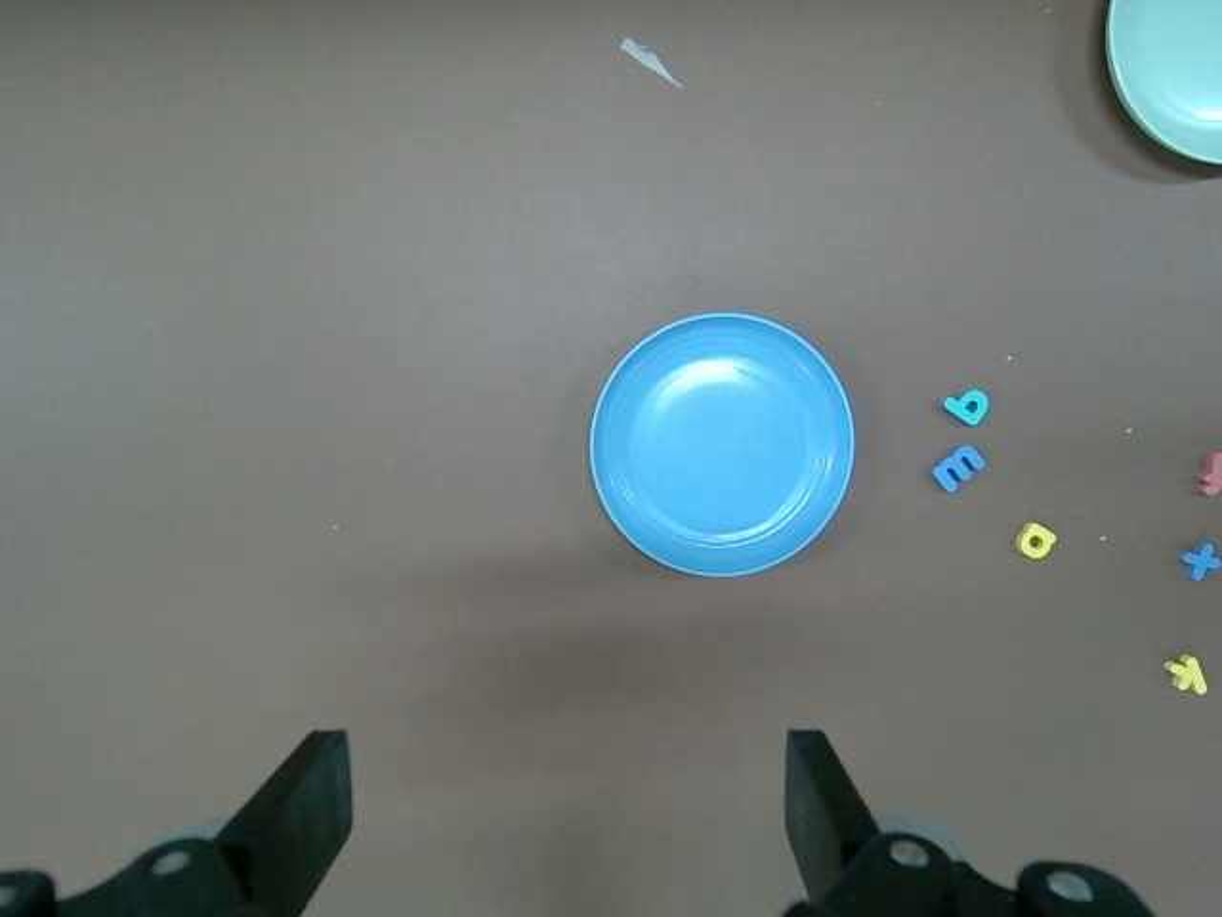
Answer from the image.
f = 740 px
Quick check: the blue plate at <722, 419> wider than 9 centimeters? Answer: Yes.
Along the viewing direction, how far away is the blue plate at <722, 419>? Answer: About 56.7 centimeters.
